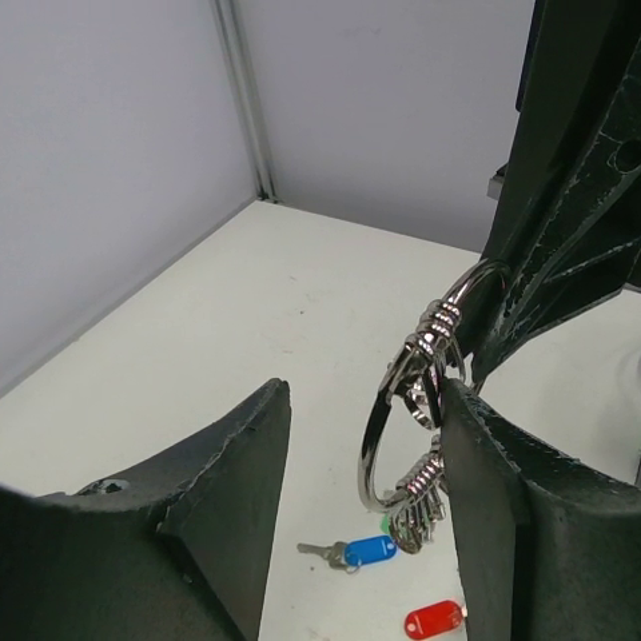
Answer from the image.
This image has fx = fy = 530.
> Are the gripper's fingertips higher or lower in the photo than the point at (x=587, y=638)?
Higher
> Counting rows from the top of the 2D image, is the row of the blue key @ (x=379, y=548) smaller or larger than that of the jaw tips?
Larger
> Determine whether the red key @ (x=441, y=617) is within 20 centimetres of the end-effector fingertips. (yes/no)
No
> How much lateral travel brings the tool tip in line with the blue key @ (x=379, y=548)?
Right by 1.1 centimetres
